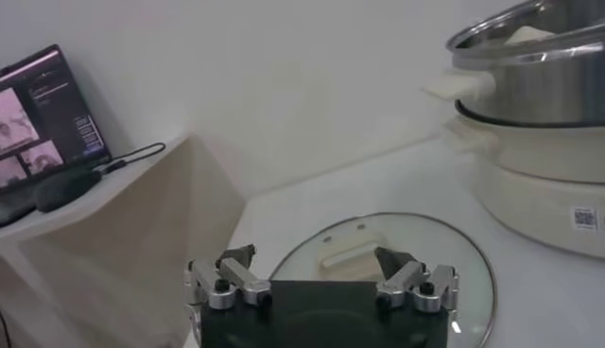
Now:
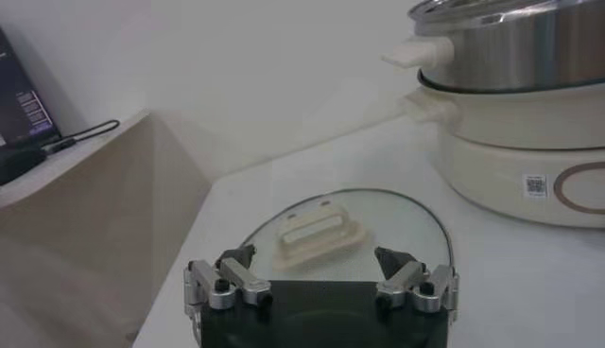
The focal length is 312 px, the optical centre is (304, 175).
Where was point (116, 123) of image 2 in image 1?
[162, 146]
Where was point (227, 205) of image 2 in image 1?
[262, 225]
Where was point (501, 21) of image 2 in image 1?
[543, 60]
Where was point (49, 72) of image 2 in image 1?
[103, 98]
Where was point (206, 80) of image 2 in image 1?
[244, 105]
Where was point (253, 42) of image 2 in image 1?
[290, 68]
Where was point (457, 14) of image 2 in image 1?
[498, 51]
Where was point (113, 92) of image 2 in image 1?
[158, 116]
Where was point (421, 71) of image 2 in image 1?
[459, 101]
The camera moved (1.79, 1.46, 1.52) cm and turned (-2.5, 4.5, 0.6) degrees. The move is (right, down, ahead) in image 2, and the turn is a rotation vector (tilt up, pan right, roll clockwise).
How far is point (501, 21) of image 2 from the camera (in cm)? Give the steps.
Same point in image 1: (543, 60)
Lens distortion: small
Corrected for the turn = (543, 60) rotated by (2.5, -4.5, -0.6) degrees = (509, 49)
Shift in y = 49 - 21 = 28 px
Pixels from centre = 49 - 175 = -126 px
Depth = (focal length * move down - pixels from centre * move ahead) / shift = (312 * 1.46 - (-126) * 1.52) / 28 = (455.52 - (-191.52)) / 28 = 647.04 / 28 = 23.1 cm
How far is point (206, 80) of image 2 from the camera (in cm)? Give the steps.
Same point in image 1: (244, 105)
Lens distortion: small
Corrected for the turn = (244, 105) rotated by (2.5, -4.5, -0.6) degrees = (217, 90)
Shift in x = 217 - 206 = 11 px
Pixels from centre = 217 - 304 = -87 px
Depth = (focal length * move right - pixels from centre * move ahead) / shift = (312 * 1.79 - (-87) * 1.52) / 11 = (558.48 - (-132.24)) / 11 = 690.72 / 11 = 62.8 cm
